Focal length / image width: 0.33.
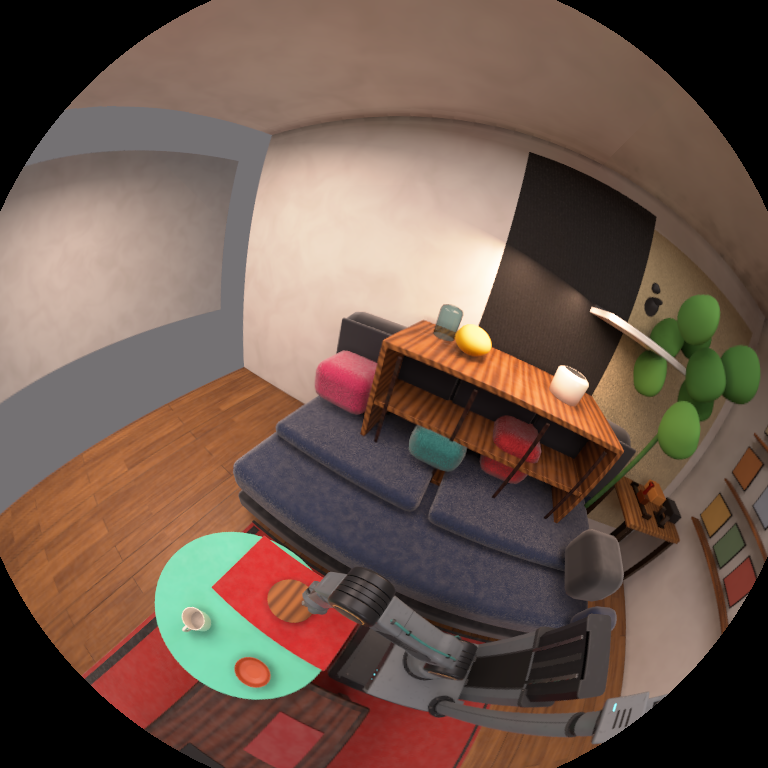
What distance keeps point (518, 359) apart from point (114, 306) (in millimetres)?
5107

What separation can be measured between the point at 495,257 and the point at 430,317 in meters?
0.59

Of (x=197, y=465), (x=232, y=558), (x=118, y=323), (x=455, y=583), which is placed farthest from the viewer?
(x=118, y=323)

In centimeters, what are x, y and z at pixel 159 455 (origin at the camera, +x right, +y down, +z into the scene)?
(-180.6, 57.5, 141.7)

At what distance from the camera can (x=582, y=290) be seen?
111.9 cm

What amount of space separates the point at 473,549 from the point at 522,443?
585 millimetres

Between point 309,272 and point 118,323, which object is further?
point 118,323

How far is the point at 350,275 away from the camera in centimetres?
175.0

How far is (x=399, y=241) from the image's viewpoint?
150.4cm

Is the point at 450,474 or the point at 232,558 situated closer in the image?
the point at 232,558

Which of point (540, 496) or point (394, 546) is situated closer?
point (394, 546)

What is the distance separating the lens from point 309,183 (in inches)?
61.39

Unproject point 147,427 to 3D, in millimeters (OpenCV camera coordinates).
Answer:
(-2145, 394, 1567)

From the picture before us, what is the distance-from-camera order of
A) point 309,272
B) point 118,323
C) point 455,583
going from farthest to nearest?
point 118,323, point 309,272, point 455,583

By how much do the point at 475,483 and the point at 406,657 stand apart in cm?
97.3

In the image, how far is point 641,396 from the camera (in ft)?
3.62

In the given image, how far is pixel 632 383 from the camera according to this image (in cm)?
112.1

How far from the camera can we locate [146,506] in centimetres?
104.6

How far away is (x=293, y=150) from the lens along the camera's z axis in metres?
1.47

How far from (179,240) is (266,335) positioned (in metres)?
2.88

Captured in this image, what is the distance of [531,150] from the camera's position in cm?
88.0

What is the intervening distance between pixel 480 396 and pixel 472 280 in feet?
2.34

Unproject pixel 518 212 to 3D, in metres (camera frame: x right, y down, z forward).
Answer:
(0.797, -1.016, 1.114)
